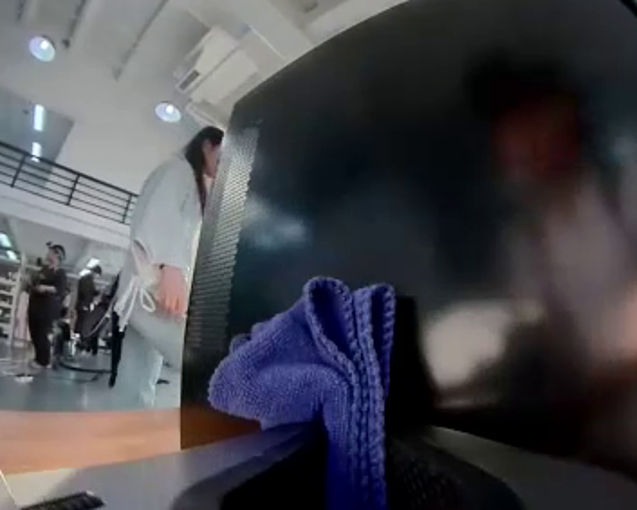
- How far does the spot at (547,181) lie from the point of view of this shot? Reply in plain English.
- The depth is 8.1 cm.
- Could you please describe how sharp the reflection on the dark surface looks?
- The reflection on the dark surface looks blurry, with only soft, indistinct shapes visible.
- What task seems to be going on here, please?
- Wiping a glossy dark surface
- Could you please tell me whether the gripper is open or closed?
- Closed, holding something
